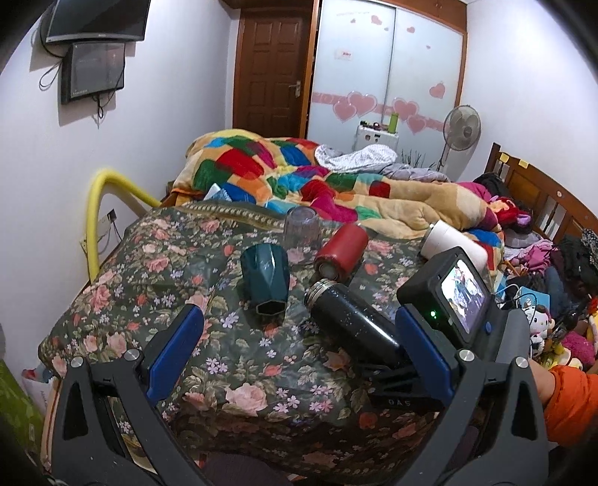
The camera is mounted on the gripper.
[request] Compute the depth of the flask at pixel (353, 322) in camera coordinates.
A) 0.233 m
B) 0.449 m
[reply] A)
[request] Compute the depth of the quilt at pixel (336, 183) in camera coordinates.
A) 0.873 m
B) 0.581 m
[reply] A)
[request] Compute the depth of the tumbler at pixel (340, 252) in camera coordinates.
A) 0.683 m
B) 0.345 m
C) 0.962 m
D) 0.486 m
[reply] B)
[request] Compute the depth of point (185, 88) in camera coordinates.
A) 1.462 m
B) 1.027 m
[reply] A)
[request] Compute the depth of point (377, 124) in camera coordinates.
A) 2.521 m
B) 1.761 m
[reply] B)
